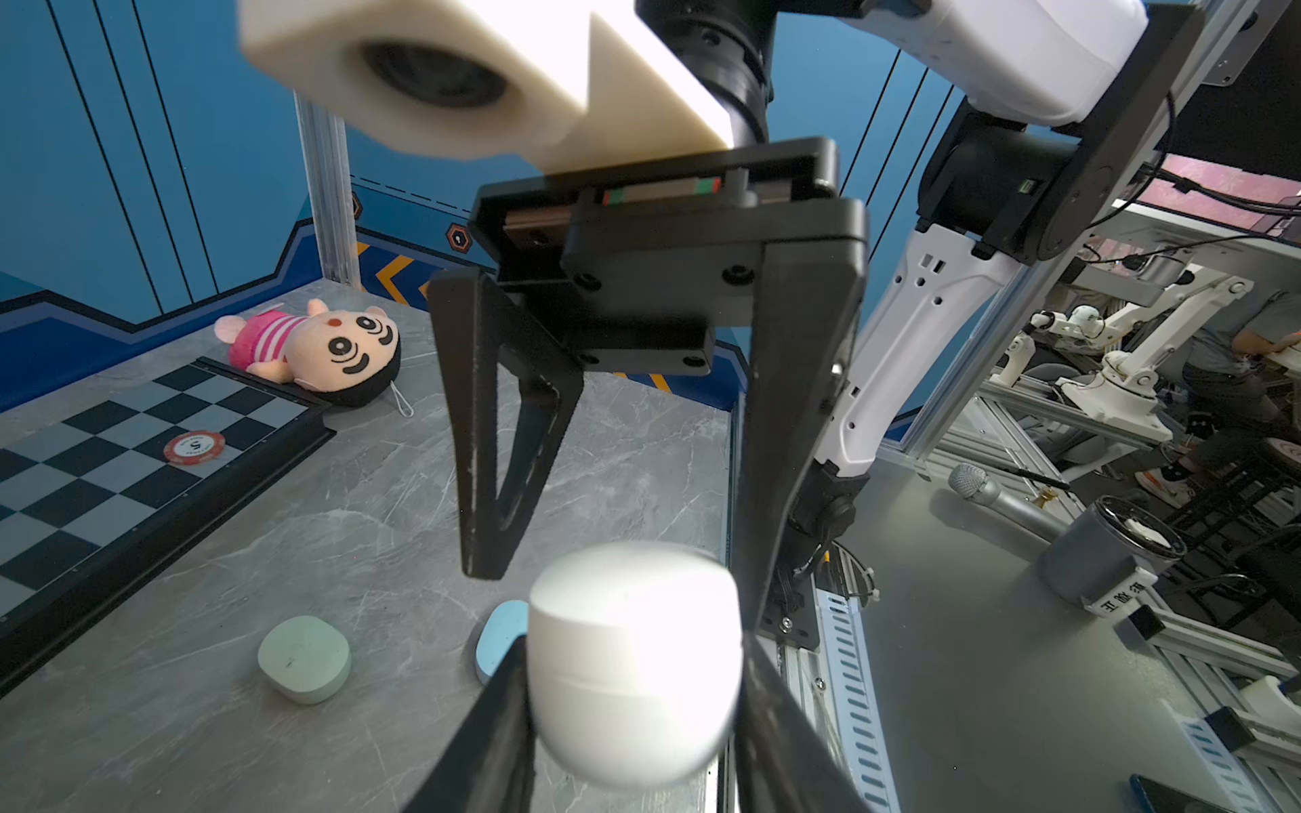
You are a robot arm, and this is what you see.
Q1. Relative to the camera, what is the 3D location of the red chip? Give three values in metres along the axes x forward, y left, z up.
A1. 0.401, 0.386, -0.042

